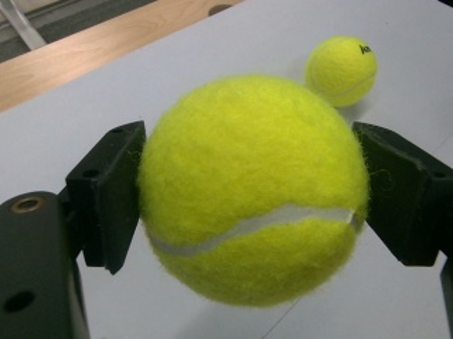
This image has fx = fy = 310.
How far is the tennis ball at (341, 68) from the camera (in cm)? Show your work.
Real size: about 6.5 cm
Opposite edges: (314, 48), (370, 89)
Apparent size = sqrt((370 - 314)^2 + (89 - 48)^2) = 69 px
Distance from the camera = focal length * real size / apparent size = 310 * 6.5 / 69 = 29.2 cm
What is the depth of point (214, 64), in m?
0.343
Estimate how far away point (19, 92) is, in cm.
33.6
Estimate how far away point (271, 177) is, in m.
0.075
